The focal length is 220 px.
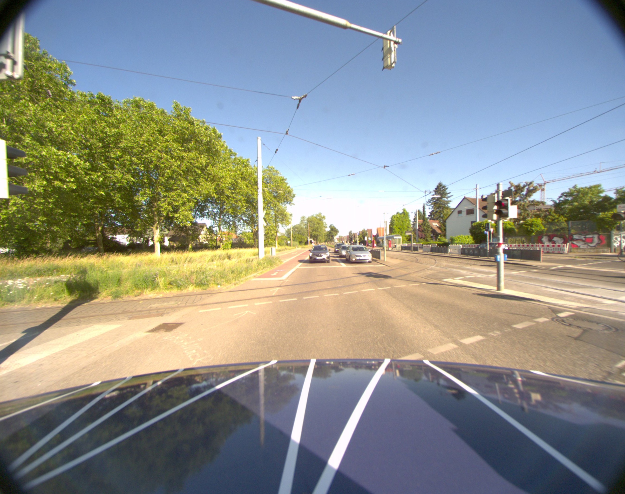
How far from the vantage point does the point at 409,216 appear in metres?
75.1

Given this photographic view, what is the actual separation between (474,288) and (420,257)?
17151mm

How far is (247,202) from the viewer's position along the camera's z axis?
37.0 m

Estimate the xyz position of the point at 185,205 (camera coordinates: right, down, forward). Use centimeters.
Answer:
(-1488, -509, 2548)

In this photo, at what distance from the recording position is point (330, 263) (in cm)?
1989

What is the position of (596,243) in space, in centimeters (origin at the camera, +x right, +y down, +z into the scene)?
(3055, -67, 2373)

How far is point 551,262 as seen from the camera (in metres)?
16.0

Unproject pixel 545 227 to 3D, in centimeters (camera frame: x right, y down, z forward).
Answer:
(3145, -297, 2977)

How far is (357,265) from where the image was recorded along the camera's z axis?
16.4 meters

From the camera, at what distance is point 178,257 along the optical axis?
803 inches

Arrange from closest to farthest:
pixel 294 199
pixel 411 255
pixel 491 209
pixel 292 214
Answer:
pixel 491 209
pixel 411 255
pixel 294 199
pixel 292 214

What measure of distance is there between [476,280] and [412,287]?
3.06 meters

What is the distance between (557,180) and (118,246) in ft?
436

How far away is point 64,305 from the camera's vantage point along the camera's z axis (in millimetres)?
6628

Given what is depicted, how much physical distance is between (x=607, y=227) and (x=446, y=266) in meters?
23.8

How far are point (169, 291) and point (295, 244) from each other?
219 feet

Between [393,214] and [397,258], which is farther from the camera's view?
[393,214]

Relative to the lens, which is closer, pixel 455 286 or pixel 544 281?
pixel 455 286

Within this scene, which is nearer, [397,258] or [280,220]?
[397,258]

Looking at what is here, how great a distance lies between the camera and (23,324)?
5201 mm

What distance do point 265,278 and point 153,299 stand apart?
16.5 ft

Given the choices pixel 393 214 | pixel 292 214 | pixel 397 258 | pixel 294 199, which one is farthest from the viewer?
pixel 393 214

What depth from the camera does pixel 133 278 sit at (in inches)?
311
